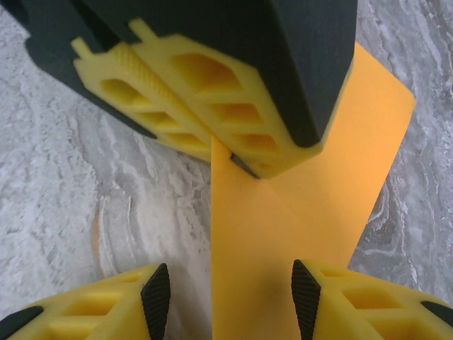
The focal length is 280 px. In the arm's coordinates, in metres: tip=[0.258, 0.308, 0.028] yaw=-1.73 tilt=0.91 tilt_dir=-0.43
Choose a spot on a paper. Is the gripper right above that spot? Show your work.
Paper: at (282, 226)
Going straight down, the gripper lands at: (230, 275)
Offset right in the picture ≈ 0.021 m
Offset up in the picture ≈ 0.018 m
Picture right, in the arm's axes = (cos(yaw), sin(yaw)) = (cos(-1.73), sin(-1.73)) = (-0.159, -0.987)
Picture up, in the arm's axes = (-sin(yaw), cos(yaw)) = (0.987, -0.159)
Move = offset right * picture right + offset up * picture up = 0.021 * (-0.159, -0.987) + 0.018 * (0.987, -0.159) = (0.014, -0.024) m
New position = tip + move = (0.258, 0.308) + (0.014, -0.024) = (0.272, 0.284) m
Distance to move = sqrt(0.014^2 + (-0.024)^2) = 0.028 m
Lined up (within 0.02 m)? 0.028 >= 0.02, so no
